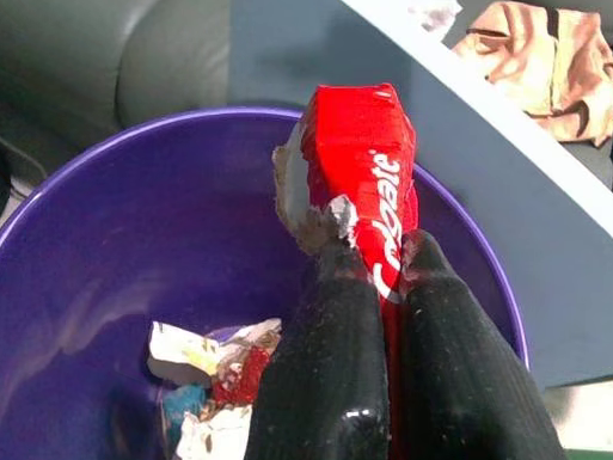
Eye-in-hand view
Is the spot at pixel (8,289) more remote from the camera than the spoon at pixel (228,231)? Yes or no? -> No spoon in view, so I can't say.
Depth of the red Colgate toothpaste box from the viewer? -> Roughly 10.4 cm.
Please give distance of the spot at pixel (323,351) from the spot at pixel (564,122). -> Around 60.3 cm.
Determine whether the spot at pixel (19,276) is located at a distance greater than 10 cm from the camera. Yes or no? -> yes
